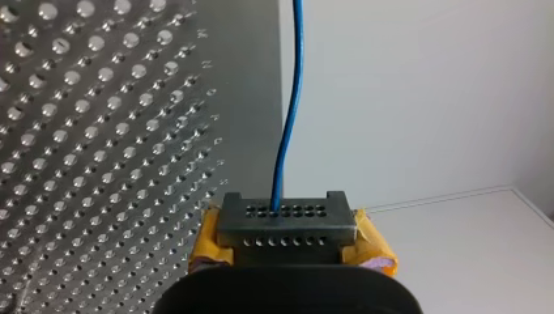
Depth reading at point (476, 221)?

131.2 centimetres

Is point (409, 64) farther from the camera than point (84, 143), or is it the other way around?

Point (409, 64)

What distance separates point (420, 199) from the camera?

140.5 centimetres

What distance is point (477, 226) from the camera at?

129.0 centimetres

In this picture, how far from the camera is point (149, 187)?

30.7 centimetres

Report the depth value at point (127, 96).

26.0 centimetres

